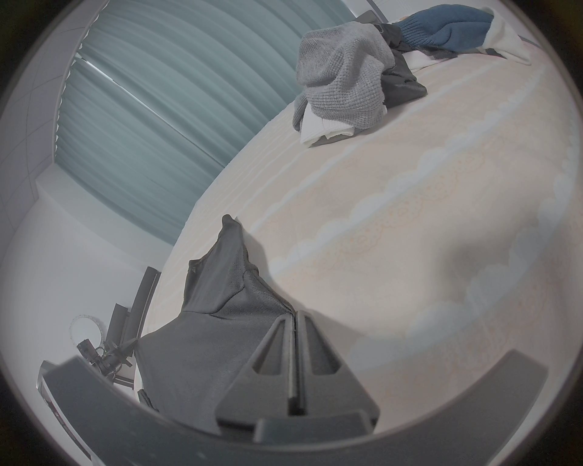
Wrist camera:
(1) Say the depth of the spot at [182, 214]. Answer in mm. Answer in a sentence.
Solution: The spot at [182, 214] sits 1718mm from the camera.
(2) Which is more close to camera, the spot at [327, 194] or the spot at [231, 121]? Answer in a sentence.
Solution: In the comparison between the spot at [327, 194] and the spot at [231, 121], the closer to the camera is the spot at [327, 194].
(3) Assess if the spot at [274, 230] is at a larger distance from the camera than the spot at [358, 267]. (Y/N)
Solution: Y
